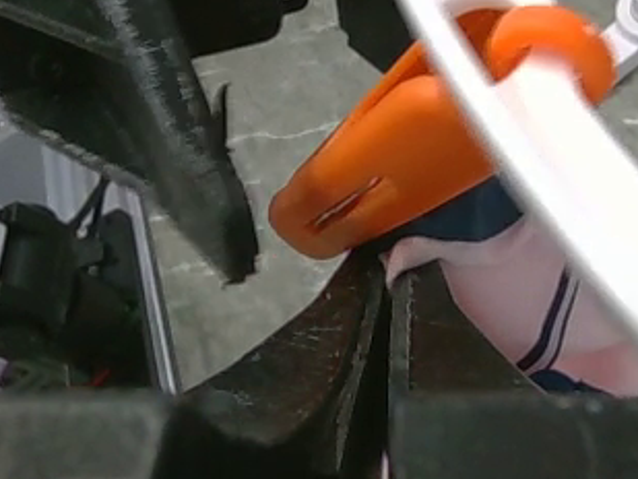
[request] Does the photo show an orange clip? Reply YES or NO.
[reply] YES
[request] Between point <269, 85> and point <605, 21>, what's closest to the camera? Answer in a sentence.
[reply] For point <269, 85> versus point <605, 21>, closer to the camera is point <605, 21>.
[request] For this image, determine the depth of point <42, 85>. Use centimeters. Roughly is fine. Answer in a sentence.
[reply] By my estimate, point <42, 85> is 16 centimetres from the camera.
